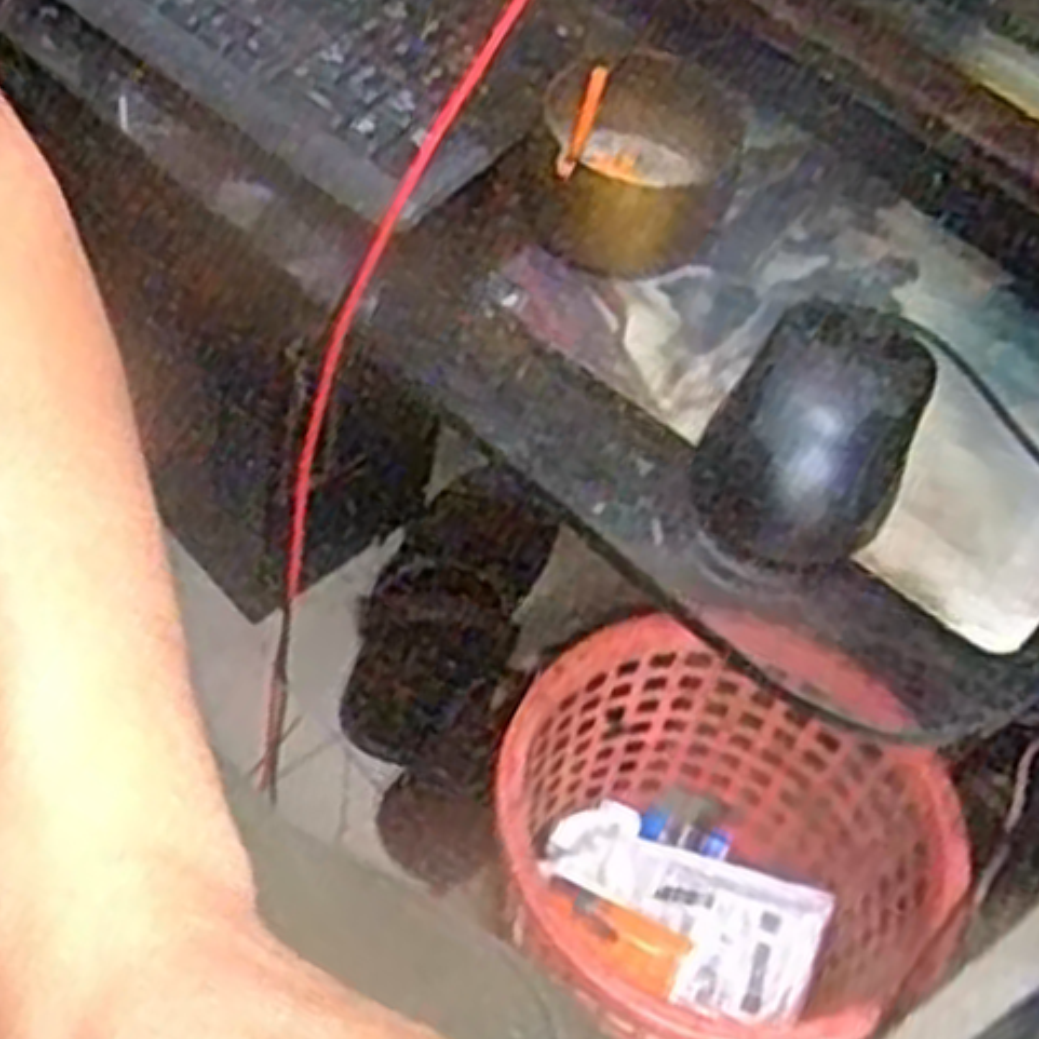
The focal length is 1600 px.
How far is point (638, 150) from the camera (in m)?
0.56
